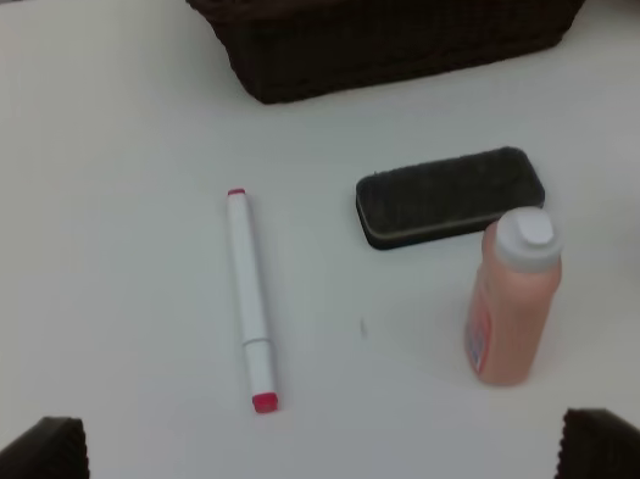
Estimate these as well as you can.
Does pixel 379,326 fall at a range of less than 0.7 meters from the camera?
yes

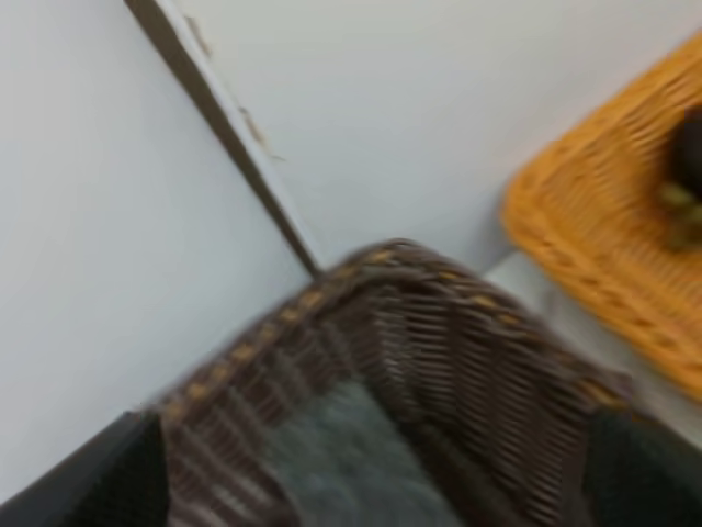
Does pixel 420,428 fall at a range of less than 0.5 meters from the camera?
yes

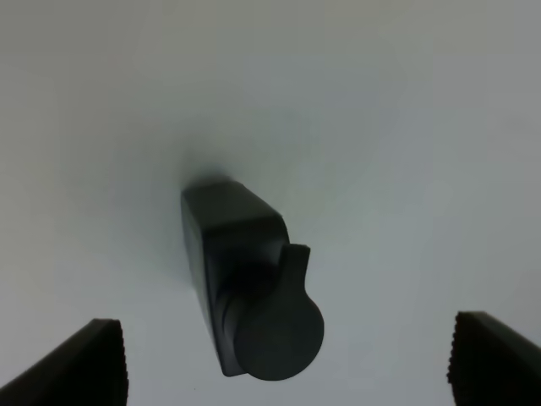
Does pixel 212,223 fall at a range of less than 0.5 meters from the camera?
yes

